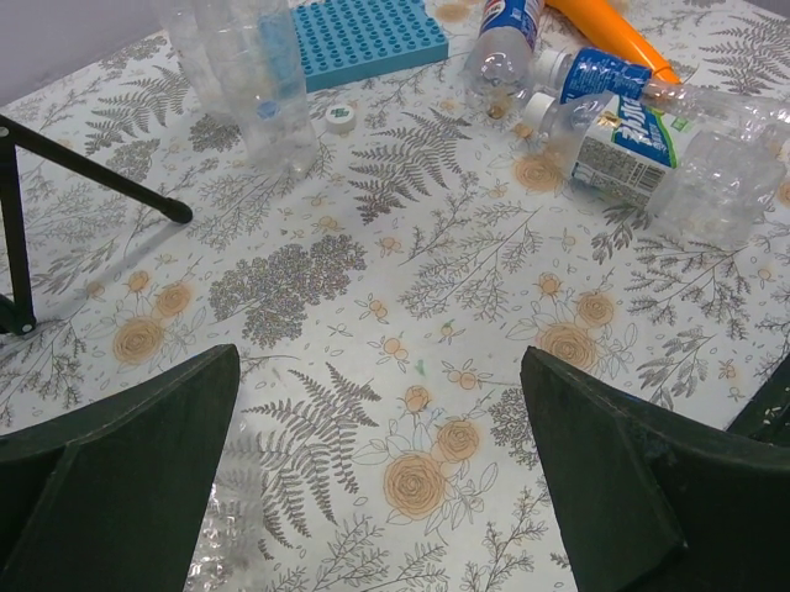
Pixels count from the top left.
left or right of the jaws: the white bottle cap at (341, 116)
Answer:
Left.
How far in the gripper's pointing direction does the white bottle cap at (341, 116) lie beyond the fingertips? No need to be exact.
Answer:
14 inches.
